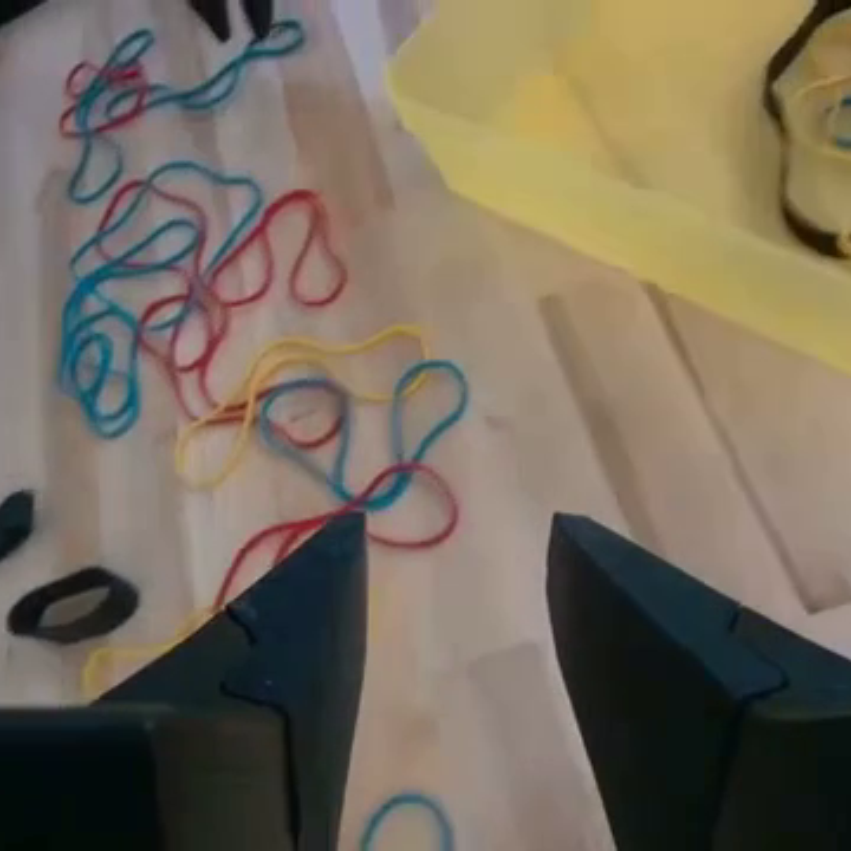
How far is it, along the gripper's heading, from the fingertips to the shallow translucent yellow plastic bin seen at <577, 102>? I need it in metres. About 0.301 m.
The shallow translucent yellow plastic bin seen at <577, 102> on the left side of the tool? No.
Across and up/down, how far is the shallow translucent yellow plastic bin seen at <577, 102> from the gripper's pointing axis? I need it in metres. 0.073 m right / 0.069 m up.
